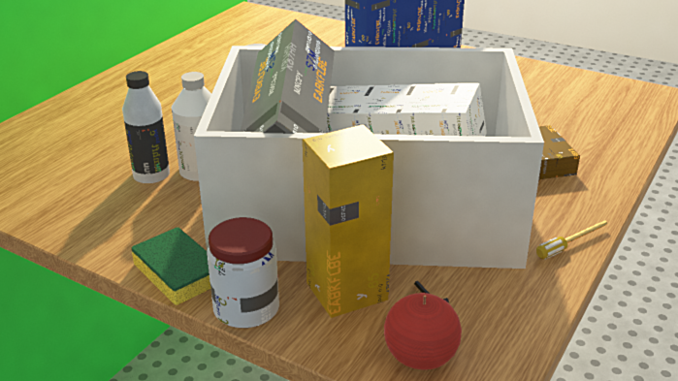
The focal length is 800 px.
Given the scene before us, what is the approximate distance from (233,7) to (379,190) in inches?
40.44

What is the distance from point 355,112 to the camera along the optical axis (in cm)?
97.6

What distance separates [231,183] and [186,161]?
0.220m

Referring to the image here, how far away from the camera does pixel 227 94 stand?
101.5cm

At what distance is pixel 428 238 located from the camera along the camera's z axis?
0.941 meters

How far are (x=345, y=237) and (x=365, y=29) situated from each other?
37.6cm

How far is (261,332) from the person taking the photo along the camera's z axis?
2.837ft

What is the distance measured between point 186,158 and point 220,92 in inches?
6.58

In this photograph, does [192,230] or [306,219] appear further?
[192,230]

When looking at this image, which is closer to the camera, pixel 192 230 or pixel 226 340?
pixel 226 340

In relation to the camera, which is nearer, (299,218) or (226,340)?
(226,340)

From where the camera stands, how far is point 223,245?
0.823 m

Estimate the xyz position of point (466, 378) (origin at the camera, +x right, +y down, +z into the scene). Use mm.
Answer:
(126, 187, 809)

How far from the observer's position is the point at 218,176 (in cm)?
91.0

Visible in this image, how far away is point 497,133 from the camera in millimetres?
1126

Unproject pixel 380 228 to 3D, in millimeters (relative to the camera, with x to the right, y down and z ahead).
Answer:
(44, 40, 849)

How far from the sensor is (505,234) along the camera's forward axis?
93.2cm
